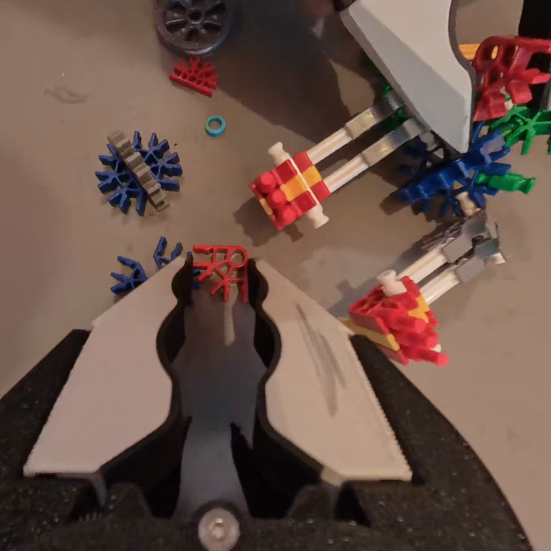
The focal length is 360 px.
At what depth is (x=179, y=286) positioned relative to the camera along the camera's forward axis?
115 mm

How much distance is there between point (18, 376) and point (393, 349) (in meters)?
0.147

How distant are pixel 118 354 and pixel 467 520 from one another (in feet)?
0.242

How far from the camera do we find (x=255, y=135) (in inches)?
6.87

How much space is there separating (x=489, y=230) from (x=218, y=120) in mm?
122

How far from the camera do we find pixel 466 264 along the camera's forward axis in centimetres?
14.2

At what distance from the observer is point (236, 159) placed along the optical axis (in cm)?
17.0

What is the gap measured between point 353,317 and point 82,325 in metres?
0.111

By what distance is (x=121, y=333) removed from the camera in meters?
0.088

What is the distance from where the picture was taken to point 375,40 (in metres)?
0.118

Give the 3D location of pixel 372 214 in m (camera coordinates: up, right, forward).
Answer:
(0.026, 0.041, 0.171)

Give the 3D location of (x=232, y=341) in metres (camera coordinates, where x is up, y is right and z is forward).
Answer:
(-0.029, -0.020, 0.150)

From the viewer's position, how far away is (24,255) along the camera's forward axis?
0.484 feet

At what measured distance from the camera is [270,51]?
0.612ft

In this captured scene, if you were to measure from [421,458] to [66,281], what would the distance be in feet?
0.479

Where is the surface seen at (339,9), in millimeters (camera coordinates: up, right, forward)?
(78, 17, 116)

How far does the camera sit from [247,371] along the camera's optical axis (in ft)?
0.483
